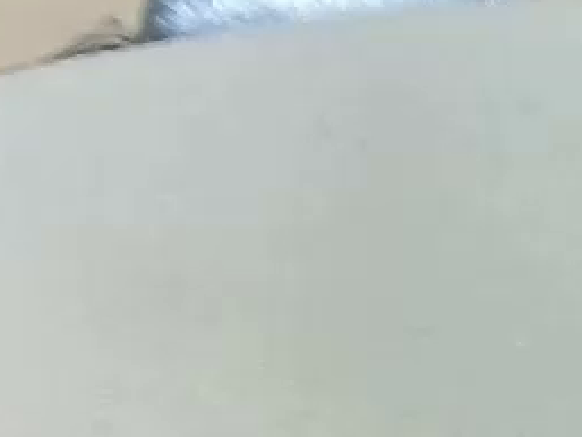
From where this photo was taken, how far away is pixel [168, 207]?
Pixel [168, 207] sits about 15.4 centimetres away.
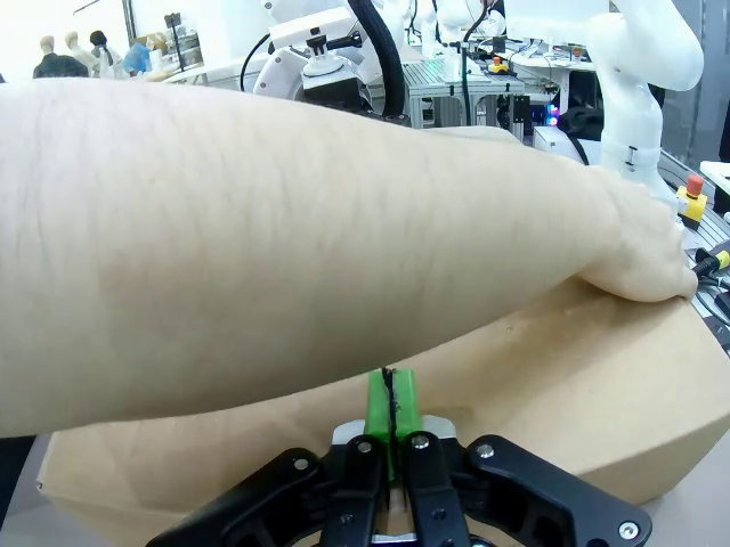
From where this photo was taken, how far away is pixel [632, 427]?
Pixel [632, 427] sits about 13.9 centimetres away.
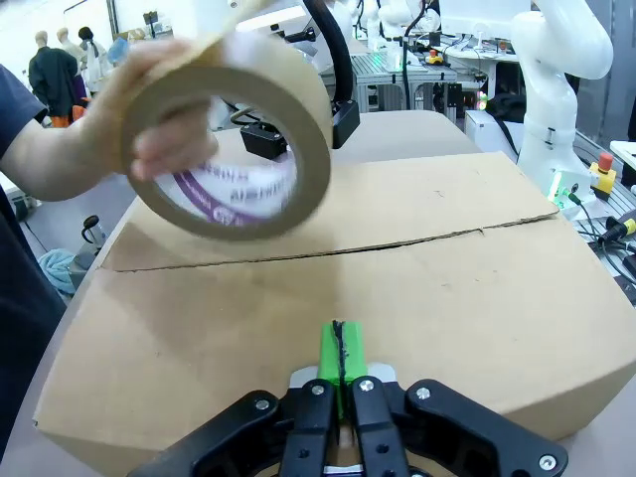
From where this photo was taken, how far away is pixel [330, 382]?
Pixel [330, 382] sits about 10.9 centimetres away.
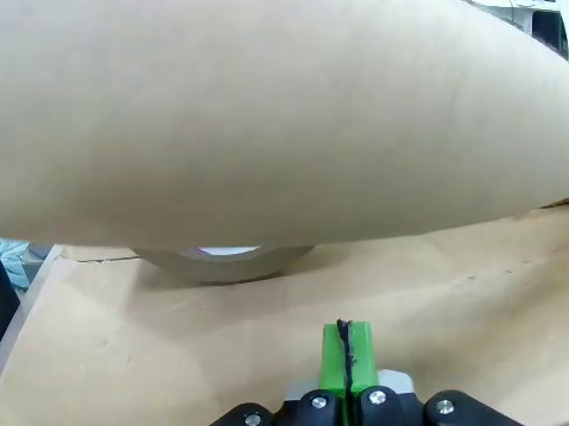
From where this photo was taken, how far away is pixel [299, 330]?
Pixel [299, 330] sits about 17.1 centimetres away.
